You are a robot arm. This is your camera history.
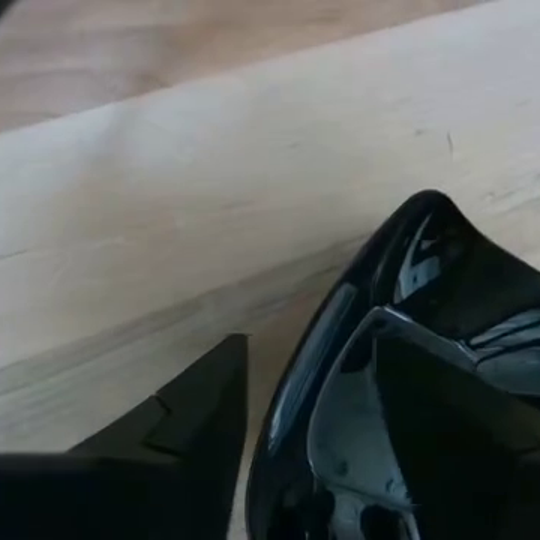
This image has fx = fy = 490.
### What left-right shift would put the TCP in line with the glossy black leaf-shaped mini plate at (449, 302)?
1.0 inches right, more or less.

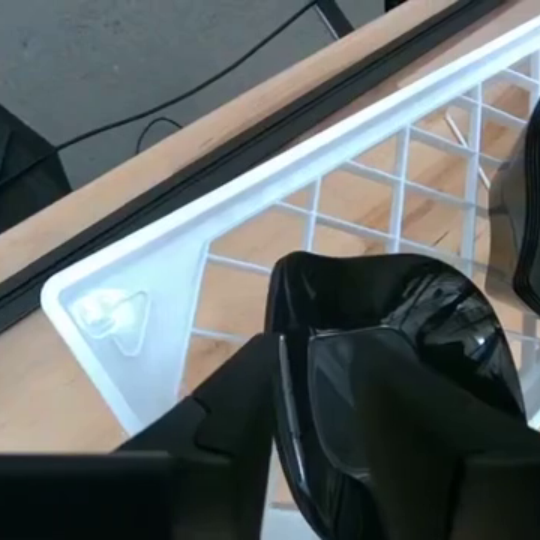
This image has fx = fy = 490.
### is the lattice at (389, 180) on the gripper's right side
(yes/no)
Yes.

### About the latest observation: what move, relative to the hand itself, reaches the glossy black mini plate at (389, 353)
Move 0.5 inches right, 0.3 inches up and 0.5 inches back.

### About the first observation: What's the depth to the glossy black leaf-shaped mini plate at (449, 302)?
Approximately 3.8 inches.

